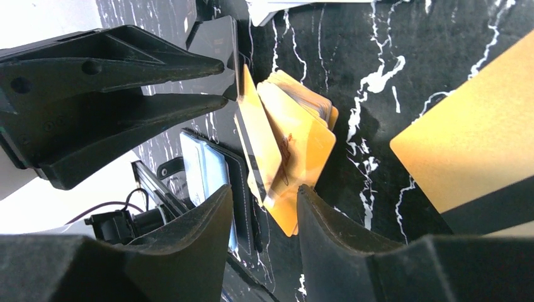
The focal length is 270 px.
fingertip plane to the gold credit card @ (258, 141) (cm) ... 3.9
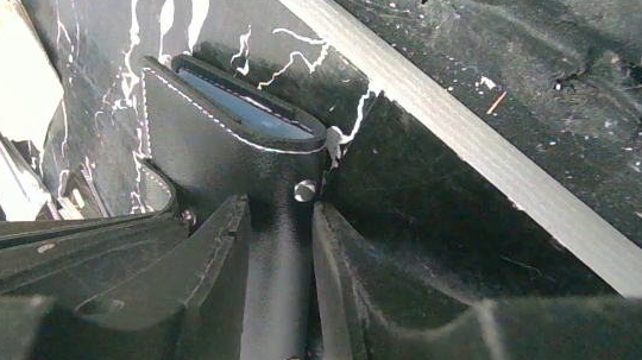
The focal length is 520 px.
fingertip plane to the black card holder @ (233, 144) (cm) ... 1.0
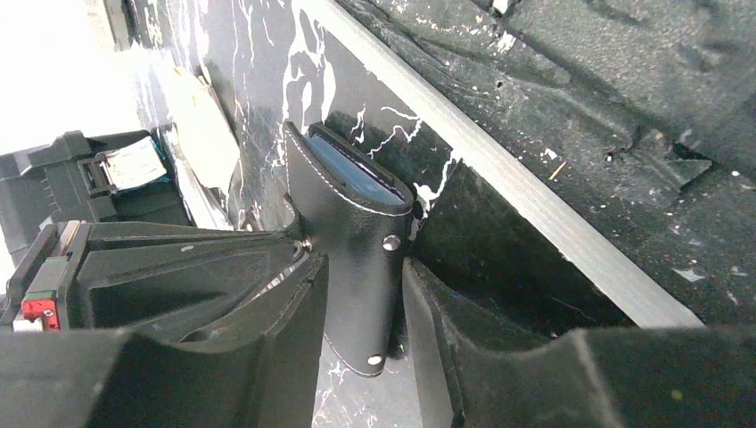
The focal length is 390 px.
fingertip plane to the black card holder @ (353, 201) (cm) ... 0.8
